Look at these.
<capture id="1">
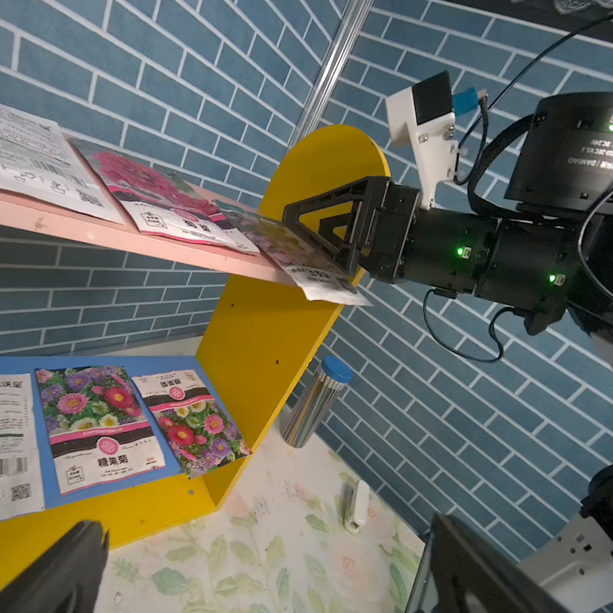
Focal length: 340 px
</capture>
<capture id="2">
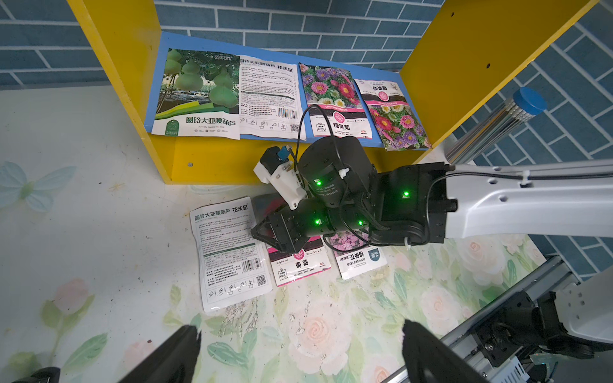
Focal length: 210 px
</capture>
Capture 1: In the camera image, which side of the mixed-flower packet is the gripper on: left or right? Right.
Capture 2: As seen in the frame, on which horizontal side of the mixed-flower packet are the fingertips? Left.
